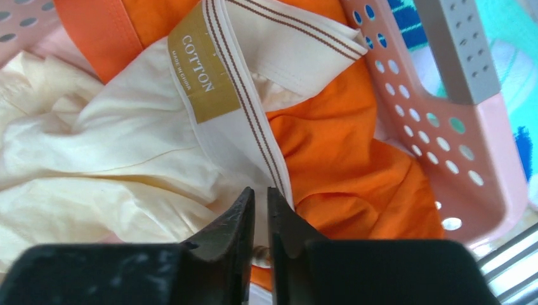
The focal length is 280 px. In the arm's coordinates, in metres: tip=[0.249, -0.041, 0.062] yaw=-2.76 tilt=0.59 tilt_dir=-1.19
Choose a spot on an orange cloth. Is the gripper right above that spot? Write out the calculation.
Orange cloth: pixel (363, 196)
Going straight down, the gripper lands at: (261, 192)
Offset right in the picture: about 0.053 m
Offset up in the picture: about 0.000 m
Picture right, in the arm's axes = (cos(yaw), sin(yaw)) = (cos(-2.76), sin(-2.76)) = (-0.928, -0.372)
Picture up, in the arm's axes = (-sin(yaw), cos(yaw)) = (0.372, -0.928)
Move = offset right * picture right + offset up * picture up = 0.053 * (-0.928, -0.372) + 0.000 * (0.372, -0.928) = (-0.049, -0.020) m
New position = tip + move = (0.249, -0.041) + (-0.049, -0.020) = (0.200, -0.061) m
Length of the move = sqrt((-0.049)^2 + (-0.020)^2) = 0.053 m
Lined up (within 0.02 m)? 0.053 >= 0.02, so no
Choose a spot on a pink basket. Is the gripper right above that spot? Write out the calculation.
Pink basket: pixel (456, 135)
Going straight down, the gripper lands at: (261, 192)
Offset right in the picture: about 0.089 m
Offset up in the picture: about 0.036 m
Picture right, in the arm's axes = (cos(yaw), sin(yaw)) = (cos(-2.76), sin(-2.76)) = (-0.928, -0.372)
Picture up, in the arm's axes = (-sin(yaw), cos(yaw)) = (0.372, -0.928)
Move = offset right * picture right + offset up * picture up = 0.089 * (-0.928, -0.372) + 0.036 * (0.372, -0.928) = (-0.069, -0.067) m
New position = tip + move = (0.249, -0.041) + (-0.069, -0.067) = (0.180, -0.108) m
Length of the move = sqrt((-0.069)^2 + (-0.067)^2) = 0.096 m
Lined up (within 0.02 m)? 0.096 >= 0.02, so no
